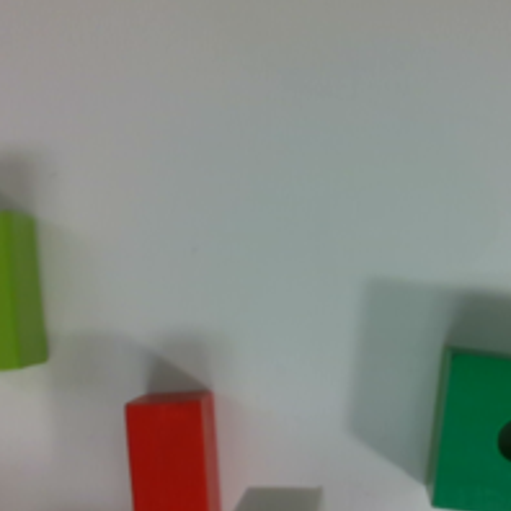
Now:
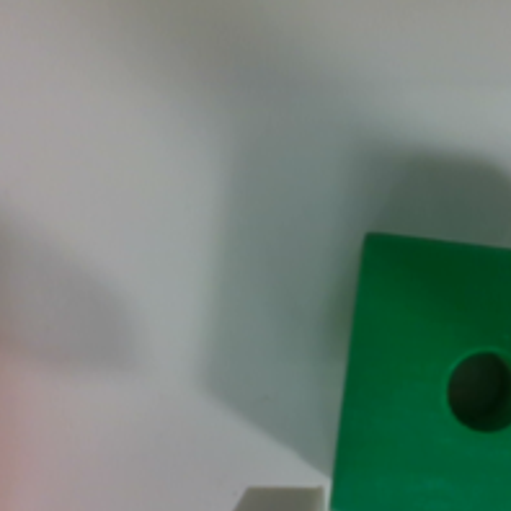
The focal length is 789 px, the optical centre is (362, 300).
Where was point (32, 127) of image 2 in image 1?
[249, 278]
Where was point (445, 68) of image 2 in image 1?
[492, 243]
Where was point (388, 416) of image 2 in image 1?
[464, 454]
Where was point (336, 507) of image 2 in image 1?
[436, 503]
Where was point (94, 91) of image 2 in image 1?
[285, 257]
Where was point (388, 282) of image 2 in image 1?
[465, 380]
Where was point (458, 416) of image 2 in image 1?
[503, 454]
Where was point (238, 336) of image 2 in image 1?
[369, 401]
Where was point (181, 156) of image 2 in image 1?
[336, 294]
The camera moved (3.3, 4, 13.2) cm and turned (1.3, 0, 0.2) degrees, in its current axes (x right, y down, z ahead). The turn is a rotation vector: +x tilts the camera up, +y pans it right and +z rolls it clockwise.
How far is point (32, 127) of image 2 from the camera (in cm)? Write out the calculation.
Match in image 1: (249, 278)
Lens distortion: small
With the camera's turn undone = (249, 278) rotated by (-1.3, 0, -0.2) degrees = (249, 296)
Disparity in x = 249 - 32 = 217 px
Pixels from centre = 249 - 362 = -113 px
Depth = (focal length * move right - pixels from centre * move ahead) / disparity = (789 * 3.3 - (-113) * 13.2) / 217 = (2603.7 - (-1491.6)) / 217 = 4095.3 / 217 = 18.9 cm
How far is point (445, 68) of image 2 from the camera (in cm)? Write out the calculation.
Match in image 1: (492, 243)
Lens distortion: small
With the camera's turn undone = (492, 243) rotated by (-1.3, 0, -0.2) degrees = (492, 261)
Disparity in y = 261 - 68 = 193 px
Pixels from centre = 261 - 300 = -39 px
Depth = (focal length * move down - pixels from centre * move ahead) / disparity = (789 * 4 - (-39) * 13.2) / 193 = (3156 - (-514.8)) / 193 = 3670.8 / 193 = 19.0 cm
